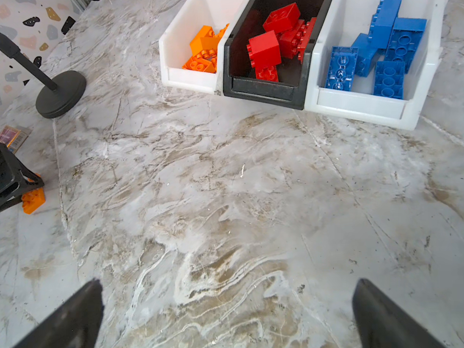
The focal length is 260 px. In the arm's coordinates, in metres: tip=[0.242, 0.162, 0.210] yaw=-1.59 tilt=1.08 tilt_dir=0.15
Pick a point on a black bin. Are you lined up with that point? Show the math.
Black bin: pixel (263, 93)
Spot straight below the gripper: (286, 315)
Error right in the image ≈ 0.005 m, after correcting for the viewing angle (in raw pixels, the point is left of the landing spot)
Error up in the image ≈ 0.242 m
Image right, in the arm's axes = (cos(yaw), sin(yaw)) = (cos(-1.59), sin(-1.59)) = (-0.019, -1.000)
Image up, in the arm's axes = (-sin(yaw), cos(yaw)) = (1.000, -0.019)
Move = error right · image right + error up · image up = 0.005 · (-0.019, -1.000) + 0.242 · (1.000, -0.019) = (0.242, -0.010) m
Goal = tip + move = (0.242, 0.162) + (0.242, -0.010) = (0.484, 0.152) m
Distance to move = √(0.242² + (-0.010)²) = 0.242 m
Lined up (within 0.02 m)? 0.242 ≥ 0.02, so no
